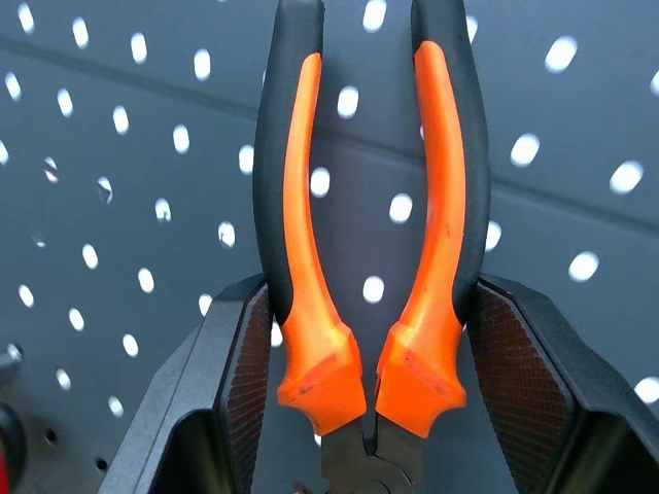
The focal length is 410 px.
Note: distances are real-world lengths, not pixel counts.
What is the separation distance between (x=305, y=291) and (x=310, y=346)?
0.038ft

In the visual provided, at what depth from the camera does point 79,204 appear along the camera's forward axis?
0.446 feet

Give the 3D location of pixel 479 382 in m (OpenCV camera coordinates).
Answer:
(0.034, 0.029, 0.087)

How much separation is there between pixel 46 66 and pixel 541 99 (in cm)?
15.3

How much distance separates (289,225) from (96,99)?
0.091m

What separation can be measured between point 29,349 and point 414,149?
153mm

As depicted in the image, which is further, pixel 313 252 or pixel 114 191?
pixel 114 191

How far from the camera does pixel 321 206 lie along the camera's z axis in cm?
11.8

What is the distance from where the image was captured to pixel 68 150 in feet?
0.444

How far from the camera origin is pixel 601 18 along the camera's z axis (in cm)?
9.7

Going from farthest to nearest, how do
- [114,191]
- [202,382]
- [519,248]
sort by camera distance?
[114,191]
[519,248]
[202,382]

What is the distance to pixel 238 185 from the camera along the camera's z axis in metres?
0.121

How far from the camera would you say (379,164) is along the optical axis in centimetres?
11.2

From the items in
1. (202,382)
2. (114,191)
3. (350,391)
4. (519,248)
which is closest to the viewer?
(202,382)

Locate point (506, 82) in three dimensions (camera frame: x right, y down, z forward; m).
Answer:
(0.046, -0.042, 0.102)

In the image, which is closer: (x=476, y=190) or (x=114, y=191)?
(x=476, y=190)

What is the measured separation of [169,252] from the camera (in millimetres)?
129

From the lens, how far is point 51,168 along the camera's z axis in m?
0.138

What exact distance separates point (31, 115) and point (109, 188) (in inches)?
1.60

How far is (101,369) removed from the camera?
0.464 feet

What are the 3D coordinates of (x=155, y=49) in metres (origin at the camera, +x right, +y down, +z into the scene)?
(-0.052, -0.060, 0.123)

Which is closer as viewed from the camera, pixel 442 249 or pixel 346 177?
pixel 442 249

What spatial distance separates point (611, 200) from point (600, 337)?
0.036m
